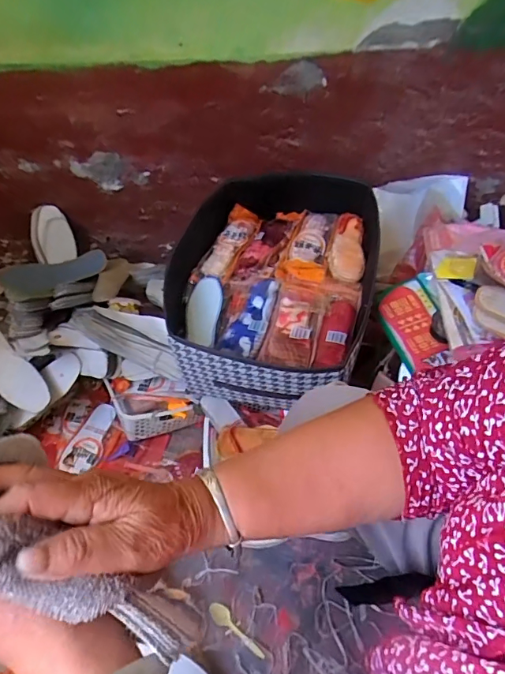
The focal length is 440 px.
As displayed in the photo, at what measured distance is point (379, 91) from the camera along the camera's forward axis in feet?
3.228

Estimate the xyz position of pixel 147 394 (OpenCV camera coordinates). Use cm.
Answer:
(-20.6, 11.3, 87.7)

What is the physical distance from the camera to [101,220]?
3.809 ft

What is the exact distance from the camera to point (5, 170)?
102.4 cm

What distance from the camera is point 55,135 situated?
0.992m

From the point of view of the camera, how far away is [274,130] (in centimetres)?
103.1

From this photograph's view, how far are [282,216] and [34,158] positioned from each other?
1.958 ft

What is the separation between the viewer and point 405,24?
0.882m

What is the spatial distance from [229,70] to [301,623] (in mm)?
1058

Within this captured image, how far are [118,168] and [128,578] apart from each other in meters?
1.007

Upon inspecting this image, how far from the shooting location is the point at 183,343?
689 millimetres

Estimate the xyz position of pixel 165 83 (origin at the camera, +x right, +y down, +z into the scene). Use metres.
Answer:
(-0.181, -0.527, 0.923)

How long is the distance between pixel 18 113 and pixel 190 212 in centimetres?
43.3

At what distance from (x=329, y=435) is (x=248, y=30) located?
0.820m

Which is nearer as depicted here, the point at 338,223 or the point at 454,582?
the point at 454,582

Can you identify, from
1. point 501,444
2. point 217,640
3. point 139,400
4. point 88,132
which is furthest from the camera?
point 88,132

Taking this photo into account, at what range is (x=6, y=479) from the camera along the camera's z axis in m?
0.258

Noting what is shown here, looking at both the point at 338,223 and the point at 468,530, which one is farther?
the point at 338,223

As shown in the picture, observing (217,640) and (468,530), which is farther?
(217,640)

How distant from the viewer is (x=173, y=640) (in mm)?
246

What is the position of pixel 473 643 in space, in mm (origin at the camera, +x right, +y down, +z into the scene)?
(124, 172, 249)

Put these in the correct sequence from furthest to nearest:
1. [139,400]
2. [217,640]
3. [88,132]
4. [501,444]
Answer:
[88,132]
[139,400]
[217,640]
[501,444]

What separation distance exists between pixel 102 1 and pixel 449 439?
1.041 meters
